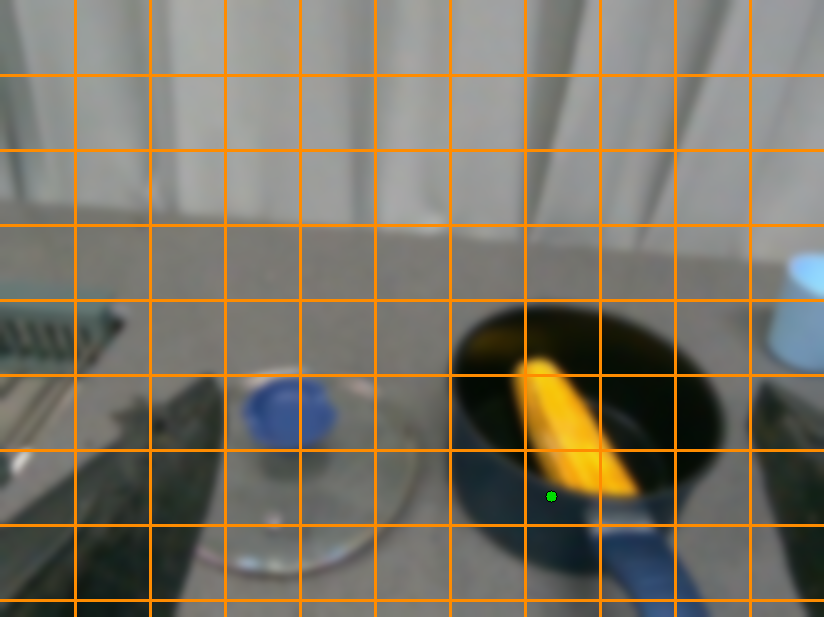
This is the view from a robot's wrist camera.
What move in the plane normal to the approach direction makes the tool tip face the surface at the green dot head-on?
Needs 5.8 centimeters right and 19.7 centimeters down to point at the surface at the green dot.
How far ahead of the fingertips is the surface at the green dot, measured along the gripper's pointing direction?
That'd be 15.4 centimeters.
